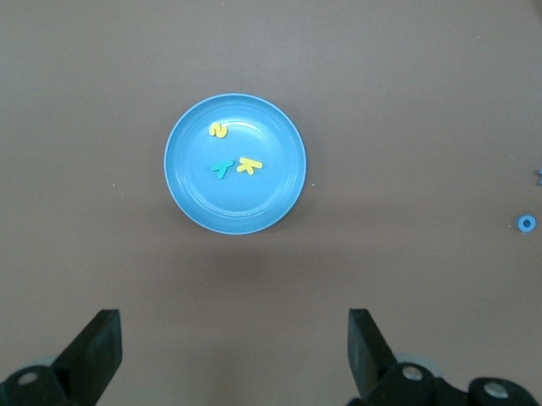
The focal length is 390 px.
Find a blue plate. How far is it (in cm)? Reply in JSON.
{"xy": [233, 153], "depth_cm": 55.0}
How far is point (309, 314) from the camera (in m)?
0.584
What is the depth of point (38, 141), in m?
0.562
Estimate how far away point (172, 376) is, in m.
0.603
